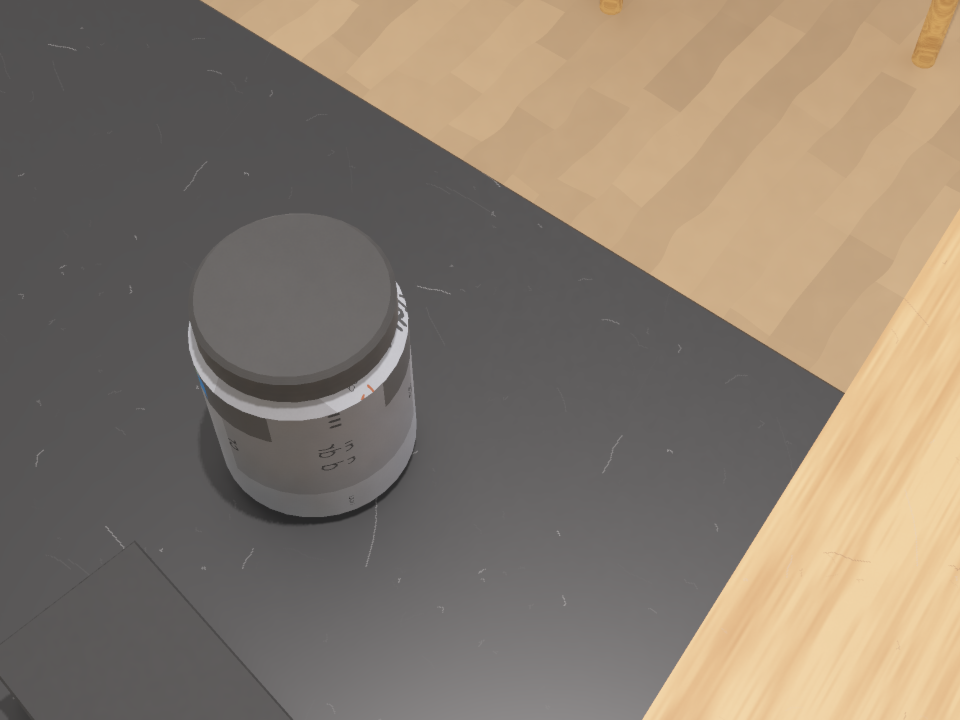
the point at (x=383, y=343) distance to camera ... 47.6 centimeters
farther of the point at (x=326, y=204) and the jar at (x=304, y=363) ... the point at (x=326, y=204)
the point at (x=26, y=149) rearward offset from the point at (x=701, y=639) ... 12.4 centimeters
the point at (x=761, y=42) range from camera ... 171.9 centimeters
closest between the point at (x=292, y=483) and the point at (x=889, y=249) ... the point at (x=292, y=483)
